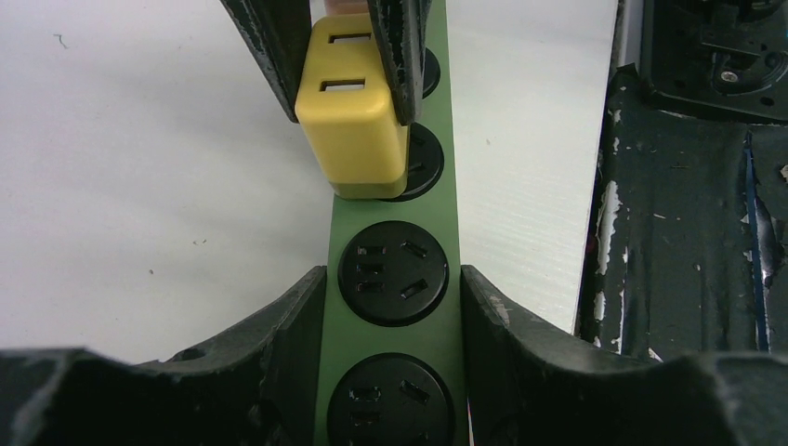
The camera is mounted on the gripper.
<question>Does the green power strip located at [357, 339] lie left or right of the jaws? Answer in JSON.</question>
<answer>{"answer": "left"}</answer>
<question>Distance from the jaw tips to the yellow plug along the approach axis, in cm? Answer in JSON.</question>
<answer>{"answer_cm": 0.6}</answer>
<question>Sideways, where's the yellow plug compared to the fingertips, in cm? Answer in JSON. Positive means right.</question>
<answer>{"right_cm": -0.9}</answer>
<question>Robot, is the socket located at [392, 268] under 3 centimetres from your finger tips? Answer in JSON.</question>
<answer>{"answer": true}</answer>
